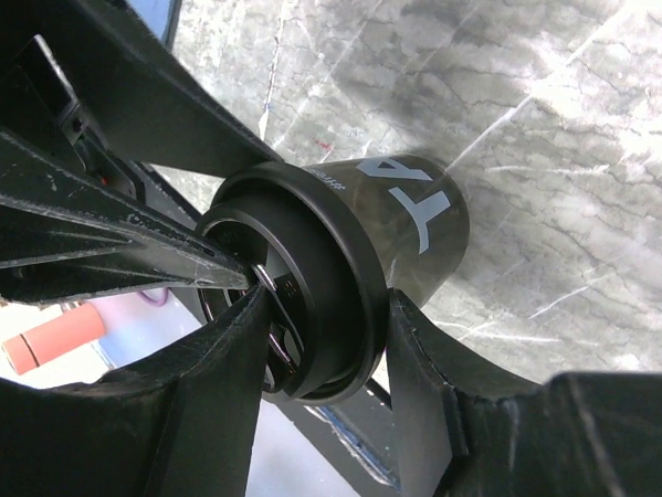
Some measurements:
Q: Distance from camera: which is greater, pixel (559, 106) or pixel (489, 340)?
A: pixel (489, 340)
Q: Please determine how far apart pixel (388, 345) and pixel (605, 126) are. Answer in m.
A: 0.112 meters
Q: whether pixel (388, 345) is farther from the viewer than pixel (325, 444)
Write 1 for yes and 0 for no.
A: 0
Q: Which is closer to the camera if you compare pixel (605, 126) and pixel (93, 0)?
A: pixel (93, 0)
